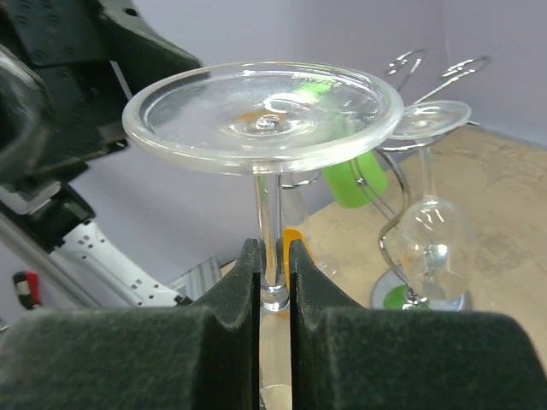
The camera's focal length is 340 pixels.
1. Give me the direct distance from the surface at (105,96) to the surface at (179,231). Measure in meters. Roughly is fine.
around 0.64m
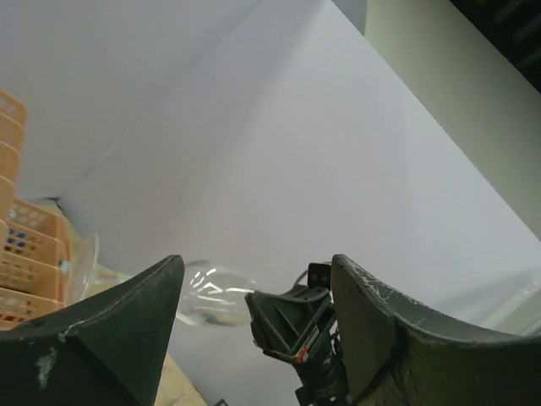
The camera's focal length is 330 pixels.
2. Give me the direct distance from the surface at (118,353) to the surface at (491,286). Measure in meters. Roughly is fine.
around 0.94m
